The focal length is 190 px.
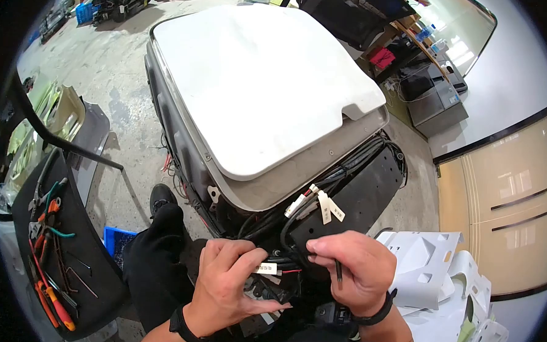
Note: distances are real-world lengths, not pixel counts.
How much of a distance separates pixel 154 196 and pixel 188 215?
6.39 inches

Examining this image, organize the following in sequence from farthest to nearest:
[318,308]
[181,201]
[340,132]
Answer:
[181,201] → [340,132] → [318,308]

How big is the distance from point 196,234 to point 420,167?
6.829 ft

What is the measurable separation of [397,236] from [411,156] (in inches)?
46.22

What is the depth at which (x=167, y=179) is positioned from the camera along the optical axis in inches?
27.85

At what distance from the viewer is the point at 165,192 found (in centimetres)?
66.0

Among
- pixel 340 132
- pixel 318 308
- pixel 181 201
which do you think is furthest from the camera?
pixel 181 201

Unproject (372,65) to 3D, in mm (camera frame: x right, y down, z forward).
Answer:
(1152, -1274, 1772)

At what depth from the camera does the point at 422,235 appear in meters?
0.720

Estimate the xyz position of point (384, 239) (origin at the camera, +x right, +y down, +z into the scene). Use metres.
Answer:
(0.635, 0.391, 0.904)

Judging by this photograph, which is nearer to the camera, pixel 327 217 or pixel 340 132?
pixel 327 217

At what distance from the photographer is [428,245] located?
0.626m

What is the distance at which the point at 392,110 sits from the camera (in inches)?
65.02

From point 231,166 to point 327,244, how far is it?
109 millimetres

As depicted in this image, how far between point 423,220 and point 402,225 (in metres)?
0.468

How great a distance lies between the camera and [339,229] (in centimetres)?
22.8

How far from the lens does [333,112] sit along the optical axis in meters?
0.216

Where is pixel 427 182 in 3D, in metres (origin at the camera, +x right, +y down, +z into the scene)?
(1.679, 0.099, 1.569)

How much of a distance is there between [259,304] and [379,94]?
16.10 inches

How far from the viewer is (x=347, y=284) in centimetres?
14.1

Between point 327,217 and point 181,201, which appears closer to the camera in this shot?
point 327,217

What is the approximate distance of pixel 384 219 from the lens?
1.094 m
